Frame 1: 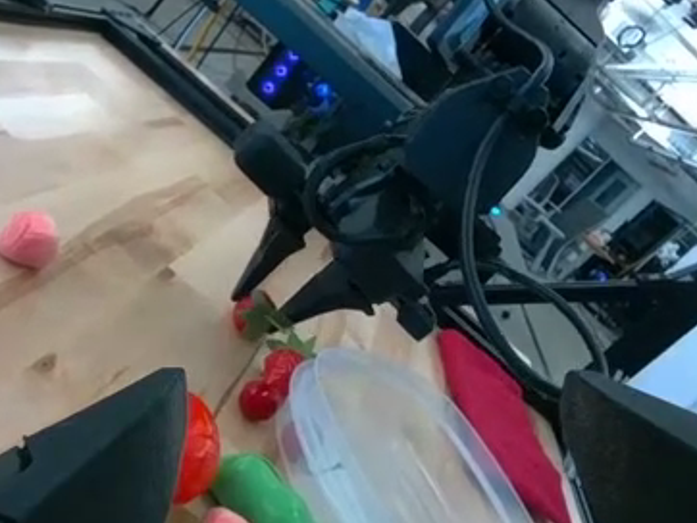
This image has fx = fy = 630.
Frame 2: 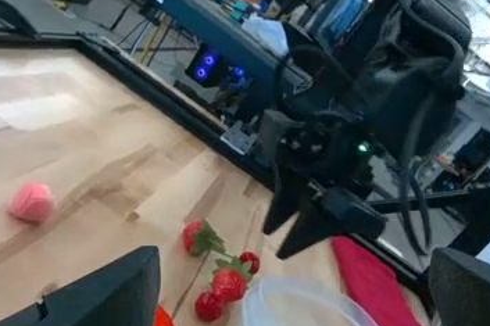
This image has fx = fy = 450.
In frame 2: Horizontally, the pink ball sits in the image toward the left.
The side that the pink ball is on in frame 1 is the left.
